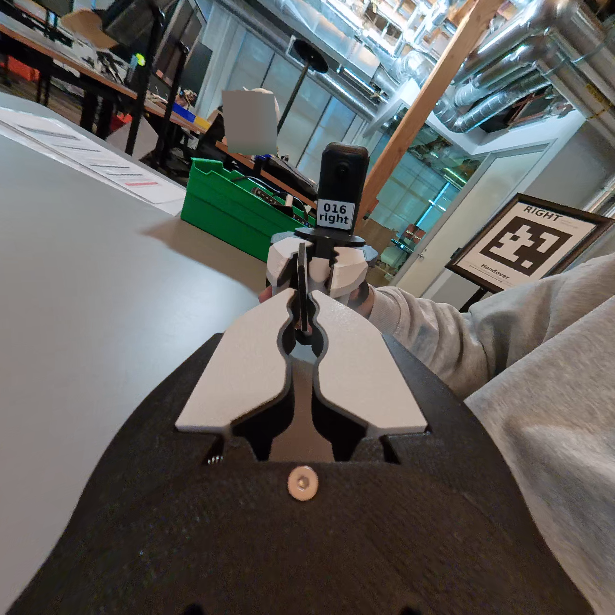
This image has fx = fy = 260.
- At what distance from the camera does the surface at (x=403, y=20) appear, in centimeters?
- The surface at (x=403, y=20) sits about 323.7 centimeters away.
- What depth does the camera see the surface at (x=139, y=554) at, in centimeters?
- It's 4.1 centimeters away.
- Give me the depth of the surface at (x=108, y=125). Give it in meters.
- Close to 2.588 meters.
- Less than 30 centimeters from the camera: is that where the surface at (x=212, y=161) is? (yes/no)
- No.
